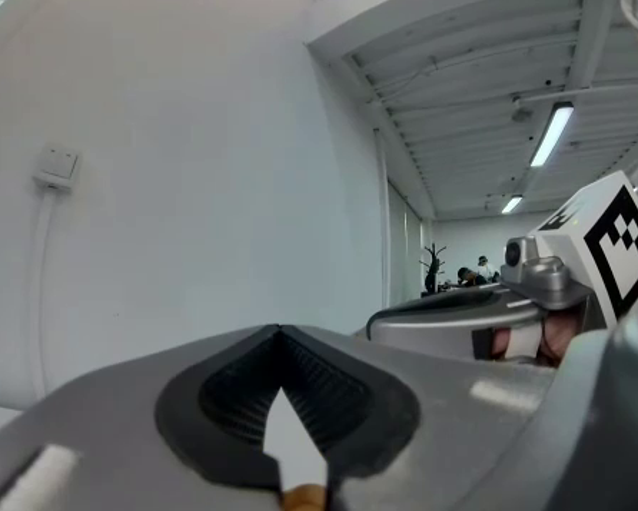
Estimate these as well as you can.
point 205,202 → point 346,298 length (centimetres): 91.9
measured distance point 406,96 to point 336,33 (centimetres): 102.8
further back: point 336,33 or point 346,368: point 336,33
